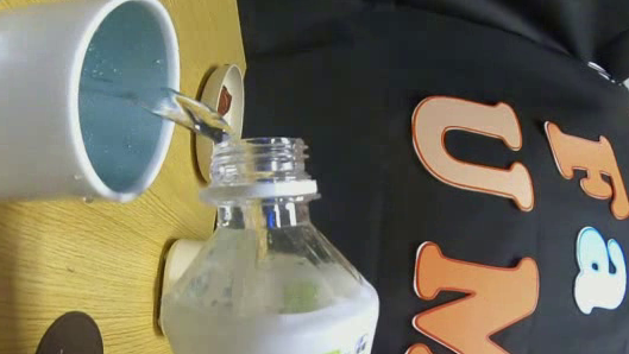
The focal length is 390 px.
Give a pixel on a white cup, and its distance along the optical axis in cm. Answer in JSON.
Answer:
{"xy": [25, 101], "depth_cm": 5.2}

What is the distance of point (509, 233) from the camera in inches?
28.27

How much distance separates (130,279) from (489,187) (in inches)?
27.81

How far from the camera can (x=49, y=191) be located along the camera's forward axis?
6.5 cm

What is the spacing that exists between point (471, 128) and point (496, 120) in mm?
89

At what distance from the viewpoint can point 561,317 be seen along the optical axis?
662mm

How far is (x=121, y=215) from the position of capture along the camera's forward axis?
270 mm

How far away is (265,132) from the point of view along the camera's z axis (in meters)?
0.754

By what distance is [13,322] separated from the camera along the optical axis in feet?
0.441

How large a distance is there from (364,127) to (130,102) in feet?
2.329

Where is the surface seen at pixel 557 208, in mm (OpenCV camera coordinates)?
(559, 47, 777)

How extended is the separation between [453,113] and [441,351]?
0.575 meters

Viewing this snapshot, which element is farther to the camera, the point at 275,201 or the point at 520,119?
the point at 520,119

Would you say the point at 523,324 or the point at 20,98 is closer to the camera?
the point at 20,98

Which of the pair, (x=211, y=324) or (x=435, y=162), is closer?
(x=211, y=324)

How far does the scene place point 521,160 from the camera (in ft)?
2.670

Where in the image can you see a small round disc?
(224, 95)

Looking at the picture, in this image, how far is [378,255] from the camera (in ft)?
2.169

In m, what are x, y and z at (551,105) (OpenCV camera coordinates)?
(0.648, -0.269, 0.929)
